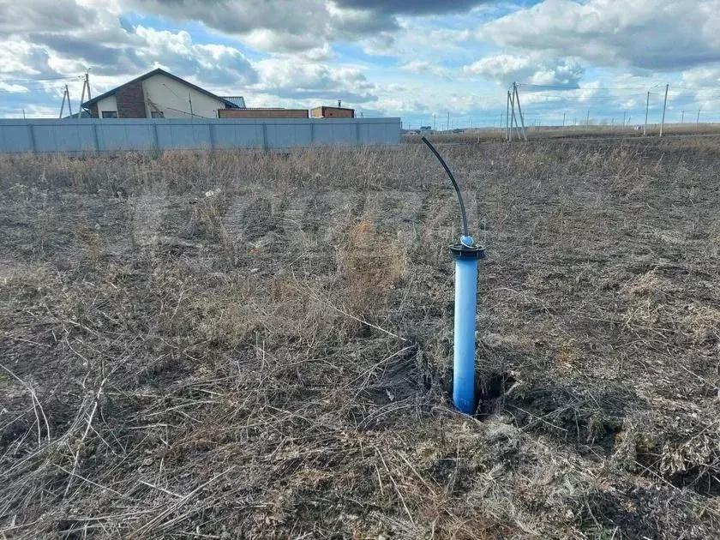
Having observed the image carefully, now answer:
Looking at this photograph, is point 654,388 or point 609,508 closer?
point 609,508

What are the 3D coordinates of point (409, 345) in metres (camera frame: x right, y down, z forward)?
(0.31, 0.47, 2.85)

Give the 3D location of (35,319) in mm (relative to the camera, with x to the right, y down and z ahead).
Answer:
(-2354, 358, 3316)

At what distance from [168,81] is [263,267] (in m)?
30.3

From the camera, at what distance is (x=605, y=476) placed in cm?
182

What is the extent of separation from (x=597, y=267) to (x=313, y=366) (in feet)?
10.4

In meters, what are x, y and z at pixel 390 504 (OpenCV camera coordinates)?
(0.11, 0.88, 1.72)

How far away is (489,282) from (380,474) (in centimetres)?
258

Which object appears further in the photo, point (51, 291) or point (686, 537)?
point (51, 291)

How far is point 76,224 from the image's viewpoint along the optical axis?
6434mm

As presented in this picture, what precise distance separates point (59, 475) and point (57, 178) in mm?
10020

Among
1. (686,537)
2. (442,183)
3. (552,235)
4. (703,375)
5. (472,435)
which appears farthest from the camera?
(442,183)

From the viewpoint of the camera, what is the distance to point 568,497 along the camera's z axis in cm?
170

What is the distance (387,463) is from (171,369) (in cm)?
147

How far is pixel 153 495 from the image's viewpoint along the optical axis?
5.82 ft

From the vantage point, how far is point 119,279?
13.6 feet

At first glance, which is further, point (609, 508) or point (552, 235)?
point (552, 235)

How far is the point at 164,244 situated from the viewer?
546cm

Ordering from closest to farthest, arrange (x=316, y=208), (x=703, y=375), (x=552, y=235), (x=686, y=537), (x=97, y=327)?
(x=686, y=537), (x=703, y=375), (x=97, y=327), (x=552, y=235), (x=316, y=208)

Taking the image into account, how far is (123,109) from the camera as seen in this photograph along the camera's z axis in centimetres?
2888

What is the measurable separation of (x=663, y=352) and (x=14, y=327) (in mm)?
4297

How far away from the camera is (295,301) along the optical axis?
3.44 metres

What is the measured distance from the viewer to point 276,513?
1671 millimetres
